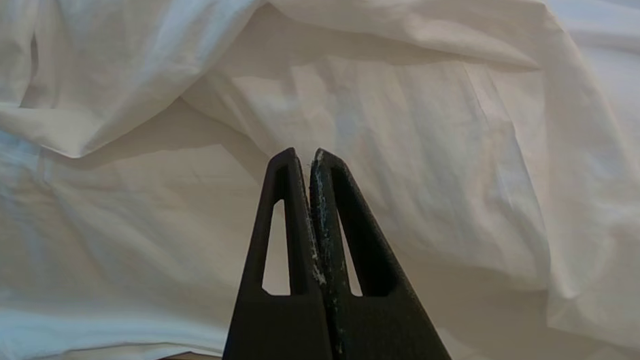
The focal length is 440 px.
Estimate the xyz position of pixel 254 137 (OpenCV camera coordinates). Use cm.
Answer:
(-4.7, -3.0, 31.3)

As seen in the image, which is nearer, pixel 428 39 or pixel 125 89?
pixel 428 39

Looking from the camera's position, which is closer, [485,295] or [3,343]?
[485,295]

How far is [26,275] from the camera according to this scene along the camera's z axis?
435 millimetres

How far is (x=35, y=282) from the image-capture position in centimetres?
43.8

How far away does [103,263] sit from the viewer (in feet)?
1.353

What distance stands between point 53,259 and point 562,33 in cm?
46.5

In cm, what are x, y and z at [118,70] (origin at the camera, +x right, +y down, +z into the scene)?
(-15.8, -8.6, 33.4)

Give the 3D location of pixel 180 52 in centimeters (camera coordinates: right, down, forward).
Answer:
(-8.9, -8.1, 27.5)

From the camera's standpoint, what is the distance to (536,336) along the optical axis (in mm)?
350

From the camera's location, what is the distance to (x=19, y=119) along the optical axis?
324mm

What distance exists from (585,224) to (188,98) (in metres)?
0.285

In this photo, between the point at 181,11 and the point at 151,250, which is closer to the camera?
the point at 181,11

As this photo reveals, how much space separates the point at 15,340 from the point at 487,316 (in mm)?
475

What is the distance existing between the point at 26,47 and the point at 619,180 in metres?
0.430

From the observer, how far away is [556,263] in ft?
0.963

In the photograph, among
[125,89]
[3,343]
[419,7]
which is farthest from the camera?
[3,343]

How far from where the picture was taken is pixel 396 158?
0.921 feet

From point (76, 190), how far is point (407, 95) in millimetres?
287

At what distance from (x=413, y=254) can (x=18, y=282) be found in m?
0.411

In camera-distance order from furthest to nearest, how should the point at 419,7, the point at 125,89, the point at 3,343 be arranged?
the point at 3,343 → the point at 125,89 → the point at 419,7

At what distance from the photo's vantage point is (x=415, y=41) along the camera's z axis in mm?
252

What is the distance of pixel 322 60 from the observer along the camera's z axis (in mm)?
273
